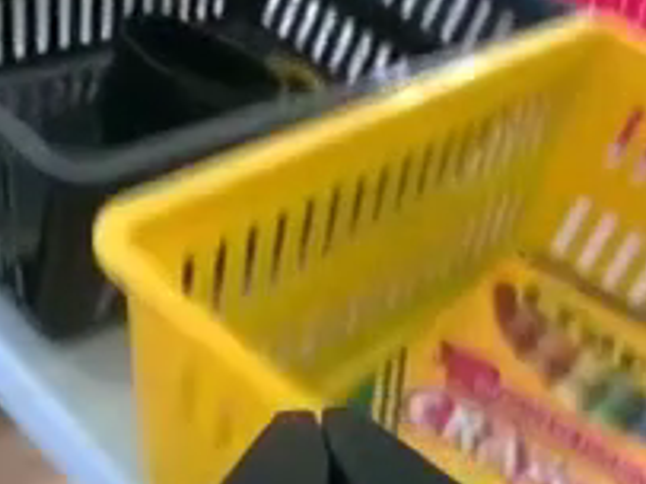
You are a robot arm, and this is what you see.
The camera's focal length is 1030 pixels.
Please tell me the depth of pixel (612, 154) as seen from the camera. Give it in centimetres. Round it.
approximately 23 centimetres
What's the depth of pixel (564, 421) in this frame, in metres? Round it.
approximately 0.20 metres
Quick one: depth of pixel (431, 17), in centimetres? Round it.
approximately 27 centimetres
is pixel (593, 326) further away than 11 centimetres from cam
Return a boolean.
true
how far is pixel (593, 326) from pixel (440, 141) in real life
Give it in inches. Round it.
approximately 2 inches
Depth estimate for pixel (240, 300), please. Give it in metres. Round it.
approximately 0.17 metres
